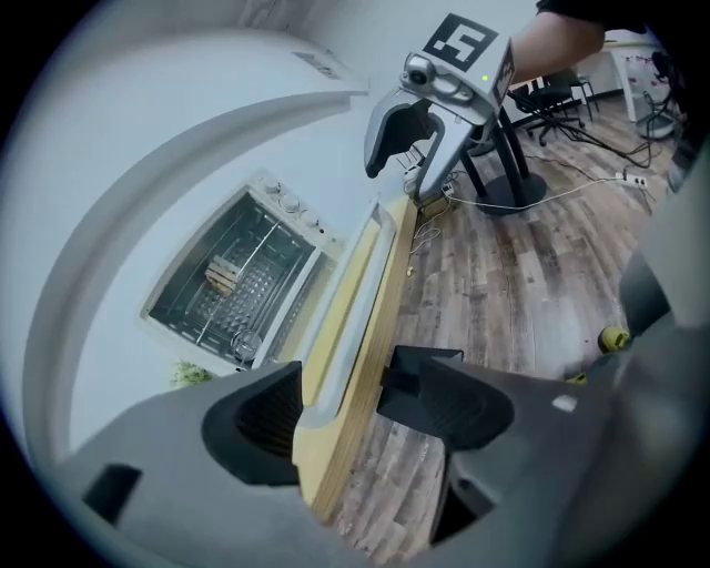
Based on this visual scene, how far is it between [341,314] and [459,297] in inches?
34.65

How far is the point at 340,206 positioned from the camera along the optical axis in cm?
100.1

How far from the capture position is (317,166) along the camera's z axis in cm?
93.7

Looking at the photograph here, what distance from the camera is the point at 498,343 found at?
59.6cm

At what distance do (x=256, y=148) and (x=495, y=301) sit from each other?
1.493 m

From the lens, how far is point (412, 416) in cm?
63.6

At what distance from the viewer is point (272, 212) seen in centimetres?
35.0

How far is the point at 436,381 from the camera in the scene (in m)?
0.072

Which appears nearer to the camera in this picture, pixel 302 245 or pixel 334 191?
pixel 302 245

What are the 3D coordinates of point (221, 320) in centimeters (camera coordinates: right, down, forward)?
(-41.9, 11.7, 41.6)

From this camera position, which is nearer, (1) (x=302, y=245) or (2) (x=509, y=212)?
(1) (x=302, y=245)

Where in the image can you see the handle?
[372, 287]

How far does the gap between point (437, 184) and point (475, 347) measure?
2.638 feet

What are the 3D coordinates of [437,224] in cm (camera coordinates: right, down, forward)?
(70.3, -51.5, 139.7)

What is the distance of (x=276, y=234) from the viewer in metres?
0.416

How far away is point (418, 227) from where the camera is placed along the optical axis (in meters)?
1.580

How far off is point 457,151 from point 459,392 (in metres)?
0.195

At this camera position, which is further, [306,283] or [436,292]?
[436,292]
